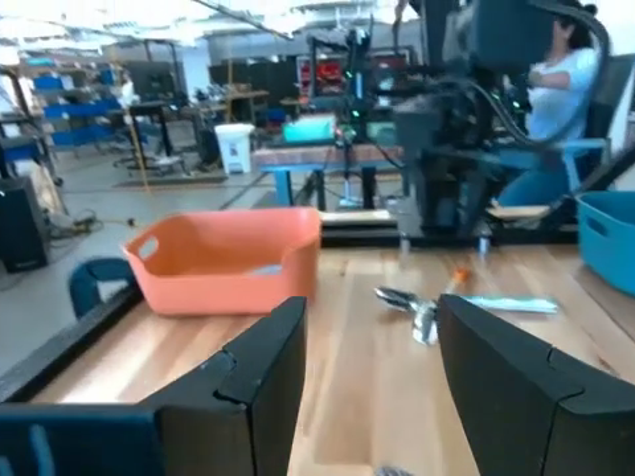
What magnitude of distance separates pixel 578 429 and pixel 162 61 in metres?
5.699

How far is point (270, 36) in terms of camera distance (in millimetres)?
5083

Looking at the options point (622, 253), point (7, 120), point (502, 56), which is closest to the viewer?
point (502, 56)

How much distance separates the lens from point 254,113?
540.4 centimetres

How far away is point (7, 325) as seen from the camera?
7.584 feet

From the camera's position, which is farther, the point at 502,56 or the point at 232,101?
the point at 232,101

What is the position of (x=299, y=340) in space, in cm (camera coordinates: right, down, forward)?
(-0.4, 2.1, 8.8)

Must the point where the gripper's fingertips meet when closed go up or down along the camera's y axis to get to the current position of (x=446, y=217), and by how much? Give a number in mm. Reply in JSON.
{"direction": "up", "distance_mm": 48}

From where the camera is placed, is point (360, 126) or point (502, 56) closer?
point (502, 56)

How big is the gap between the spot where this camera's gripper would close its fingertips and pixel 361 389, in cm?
24.3

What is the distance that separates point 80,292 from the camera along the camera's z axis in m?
0.520

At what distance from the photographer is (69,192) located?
16.325 ft

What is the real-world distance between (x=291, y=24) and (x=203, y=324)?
17.376 feet

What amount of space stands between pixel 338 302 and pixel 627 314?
0.931 feet

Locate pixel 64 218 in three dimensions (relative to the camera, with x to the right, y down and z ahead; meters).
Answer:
(-2.125, -0.161, 3.683)

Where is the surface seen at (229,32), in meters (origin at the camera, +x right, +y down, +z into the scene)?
(-1.015, -2.386, 5.022)

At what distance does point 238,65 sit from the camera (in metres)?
5.151

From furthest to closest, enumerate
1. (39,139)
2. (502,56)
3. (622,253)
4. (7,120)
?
(39,139)
(7,120)
(622,253)
(502,56)

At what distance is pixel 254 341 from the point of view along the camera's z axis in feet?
0.256

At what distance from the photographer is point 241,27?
5014 mm

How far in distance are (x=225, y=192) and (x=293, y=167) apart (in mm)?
2952

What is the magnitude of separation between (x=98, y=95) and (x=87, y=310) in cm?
530.3

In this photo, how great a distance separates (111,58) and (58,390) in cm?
544.2

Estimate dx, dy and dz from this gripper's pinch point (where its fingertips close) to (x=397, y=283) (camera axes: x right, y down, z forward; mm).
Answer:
(78, 33, 387)

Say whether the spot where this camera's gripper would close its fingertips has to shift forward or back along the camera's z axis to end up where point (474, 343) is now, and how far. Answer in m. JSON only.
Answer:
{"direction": "back", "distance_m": 0.026}

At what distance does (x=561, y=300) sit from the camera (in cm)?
42.7

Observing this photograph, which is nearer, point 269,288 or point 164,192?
point 269,288
